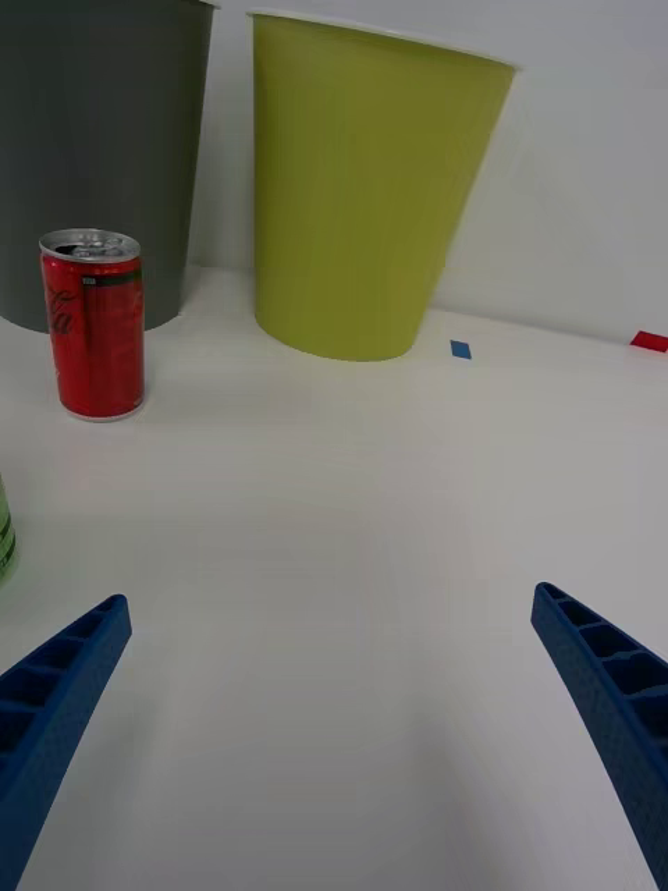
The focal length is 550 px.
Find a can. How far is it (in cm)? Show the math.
Location: (96, 323)
Edge pixels: (88, 229), (102, 418)
Size in the image = sqrt((102 - 88)**2 + (418 - 229)**2) = 190 px
Real size ~ 11.2 cm
Depth = focal length * real size / size in the image = 550 * 11.2 / 190 = 32.4 cm
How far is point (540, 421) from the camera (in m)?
0.44
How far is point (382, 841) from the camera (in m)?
0.18
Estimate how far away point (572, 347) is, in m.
0.58
